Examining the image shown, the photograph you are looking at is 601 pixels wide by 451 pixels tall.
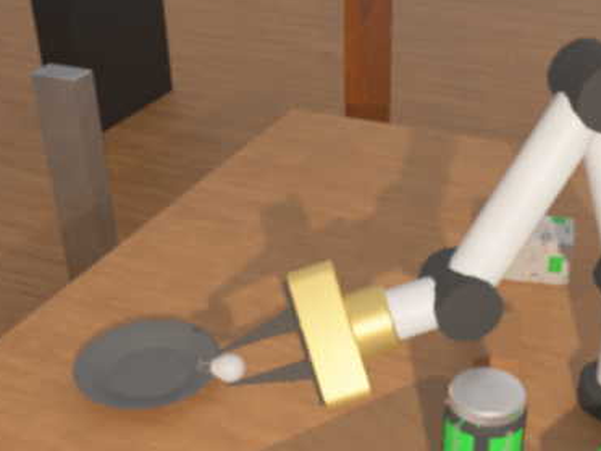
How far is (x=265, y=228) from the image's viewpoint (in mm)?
1426

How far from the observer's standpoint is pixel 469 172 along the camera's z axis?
158.1 cm

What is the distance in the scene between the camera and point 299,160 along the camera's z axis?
1.641 m

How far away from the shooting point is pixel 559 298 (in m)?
1.231

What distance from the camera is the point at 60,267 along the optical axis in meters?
2.638

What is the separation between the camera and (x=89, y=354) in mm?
1127

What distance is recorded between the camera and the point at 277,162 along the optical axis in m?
1.638

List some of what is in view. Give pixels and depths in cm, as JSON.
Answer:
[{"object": "jar", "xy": [482, 450], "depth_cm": 81.7}, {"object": "plate", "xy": [144, 364], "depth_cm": 112.5}, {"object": "bulb", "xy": [223, 367], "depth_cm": 91.9}]

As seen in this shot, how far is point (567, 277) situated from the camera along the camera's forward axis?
49.24 inches

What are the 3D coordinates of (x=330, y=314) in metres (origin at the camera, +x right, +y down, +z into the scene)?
(0.030, 0.088, 0.909)
